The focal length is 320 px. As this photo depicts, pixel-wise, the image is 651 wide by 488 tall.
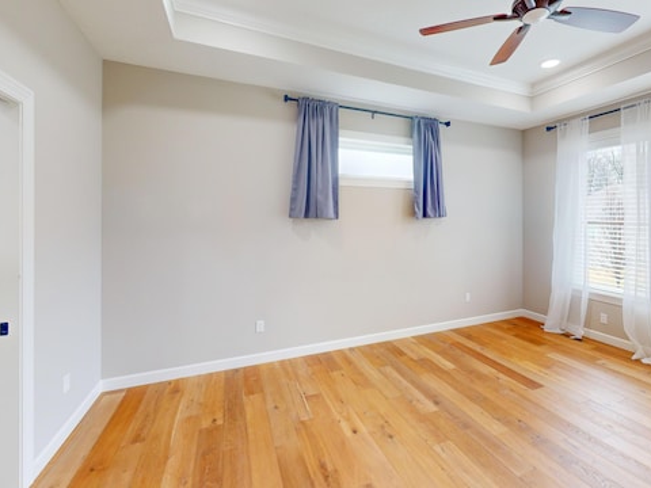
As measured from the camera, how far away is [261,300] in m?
3.15

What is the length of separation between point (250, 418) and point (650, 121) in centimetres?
434

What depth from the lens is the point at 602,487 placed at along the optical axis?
4.81 ft

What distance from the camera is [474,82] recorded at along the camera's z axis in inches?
126

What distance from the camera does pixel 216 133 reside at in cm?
297

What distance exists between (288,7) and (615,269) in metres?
4.01

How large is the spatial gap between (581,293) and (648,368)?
1.00 m

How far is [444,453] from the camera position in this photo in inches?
71.3

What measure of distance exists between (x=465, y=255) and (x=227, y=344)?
2942 mm

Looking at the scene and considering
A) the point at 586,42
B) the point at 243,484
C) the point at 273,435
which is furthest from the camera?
the point at 586,42

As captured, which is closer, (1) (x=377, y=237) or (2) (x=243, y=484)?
(2) (x=243, y=484)

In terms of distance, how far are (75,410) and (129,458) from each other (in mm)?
652

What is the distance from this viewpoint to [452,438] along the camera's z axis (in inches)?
76.0

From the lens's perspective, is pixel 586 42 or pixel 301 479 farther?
pixel 586 42

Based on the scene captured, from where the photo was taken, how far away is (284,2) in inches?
90.7

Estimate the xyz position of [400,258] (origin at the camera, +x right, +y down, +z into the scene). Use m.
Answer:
(0.90, 0.17, 3.64)

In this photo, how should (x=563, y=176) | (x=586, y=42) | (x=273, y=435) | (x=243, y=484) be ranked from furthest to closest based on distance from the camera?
(x=563, y=176), (x=586, y=42), (x=273, y=435), (x=243, y=484)

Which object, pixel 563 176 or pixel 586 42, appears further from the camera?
pixel 563 176

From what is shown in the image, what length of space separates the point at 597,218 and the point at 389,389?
3018mm

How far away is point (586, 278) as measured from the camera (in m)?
3.35

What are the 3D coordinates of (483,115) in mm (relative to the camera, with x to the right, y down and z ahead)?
(1904, -1528, 3638)

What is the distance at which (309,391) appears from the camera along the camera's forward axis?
262cm

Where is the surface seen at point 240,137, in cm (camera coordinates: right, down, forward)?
(-73, -96, 303)
